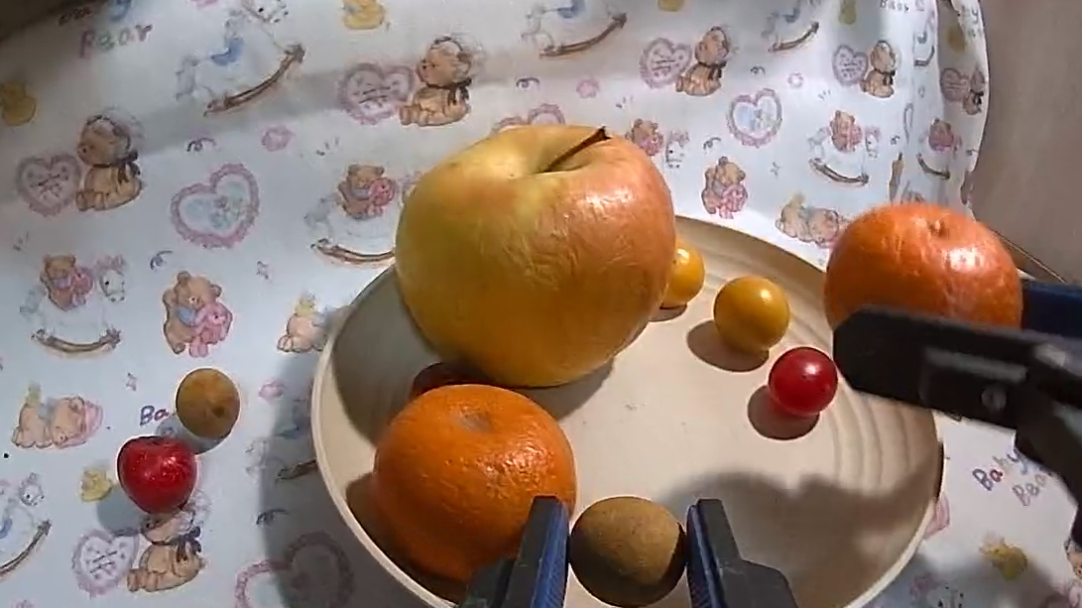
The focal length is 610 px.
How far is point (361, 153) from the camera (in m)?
0.21
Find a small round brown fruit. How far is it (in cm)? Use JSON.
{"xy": [625, 547], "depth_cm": 11.2}
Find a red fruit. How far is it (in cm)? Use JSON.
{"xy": [157, 467], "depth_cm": 13.8}
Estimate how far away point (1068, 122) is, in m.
0.30
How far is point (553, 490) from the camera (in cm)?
13.2
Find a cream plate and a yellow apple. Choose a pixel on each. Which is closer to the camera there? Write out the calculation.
Cream plate: at (834, 499), depth ≈ 17.5 cm
Yellow apple: at (537, 243), depth ≈ 15.1 cm
Comparison: 15.1 < 17.5
Closer: yellow apple
